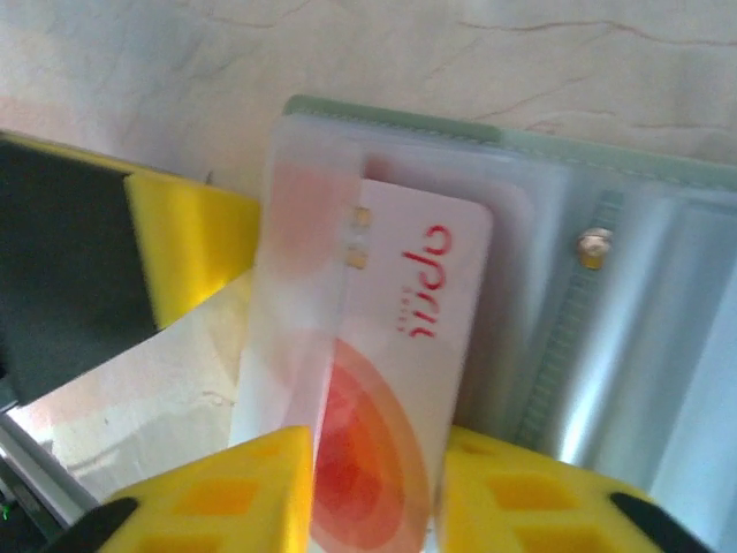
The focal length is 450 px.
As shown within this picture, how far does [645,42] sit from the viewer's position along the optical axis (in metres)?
0.069

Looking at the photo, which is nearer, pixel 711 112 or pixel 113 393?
pixel 711 112

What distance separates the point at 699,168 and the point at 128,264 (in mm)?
107

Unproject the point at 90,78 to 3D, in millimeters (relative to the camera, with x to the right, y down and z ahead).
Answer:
(-119, -87, 195)

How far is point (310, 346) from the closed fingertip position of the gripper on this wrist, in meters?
0.025

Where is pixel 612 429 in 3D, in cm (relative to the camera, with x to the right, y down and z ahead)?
(4.4, 2.6, 7.9)

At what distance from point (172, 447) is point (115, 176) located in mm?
135

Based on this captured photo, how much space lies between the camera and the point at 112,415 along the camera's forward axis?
0.226 m

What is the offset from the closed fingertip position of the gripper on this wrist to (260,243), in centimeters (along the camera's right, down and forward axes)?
(-2.8, -4.4, 2.5)

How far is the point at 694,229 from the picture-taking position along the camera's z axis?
0.223 feet

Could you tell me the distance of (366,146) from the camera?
0.090m

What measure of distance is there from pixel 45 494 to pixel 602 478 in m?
0.394

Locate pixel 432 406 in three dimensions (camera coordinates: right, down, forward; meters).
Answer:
(0.013, 0.023, 0.082)

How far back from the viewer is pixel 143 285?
3.93 inches

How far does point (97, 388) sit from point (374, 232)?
21.6cm

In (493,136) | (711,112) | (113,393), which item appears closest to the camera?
(711,112)

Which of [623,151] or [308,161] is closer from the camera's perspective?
[623,151]

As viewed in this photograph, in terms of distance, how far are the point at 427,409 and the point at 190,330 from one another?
113 millimetres

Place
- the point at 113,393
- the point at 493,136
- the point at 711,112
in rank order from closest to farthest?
the point at 711,112, the point at 493,136, the point at 113,393

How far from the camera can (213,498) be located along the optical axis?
2.82 inches

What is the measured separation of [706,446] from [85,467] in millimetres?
300

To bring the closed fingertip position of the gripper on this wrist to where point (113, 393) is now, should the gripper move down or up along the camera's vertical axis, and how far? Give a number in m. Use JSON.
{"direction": "down", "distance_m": 0.022}

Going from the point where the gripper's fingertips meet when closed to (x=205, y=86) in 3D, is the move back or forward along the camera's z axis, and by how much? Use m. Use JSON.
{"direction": "forward", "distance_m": 0.050}

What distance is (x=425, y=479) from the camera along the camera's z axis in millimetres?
84

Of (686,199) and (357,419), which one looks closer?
(686,199)

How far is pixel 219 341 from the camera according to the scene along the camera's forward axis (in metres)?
0.155

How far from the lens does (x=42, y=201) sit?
9.0 centimetres
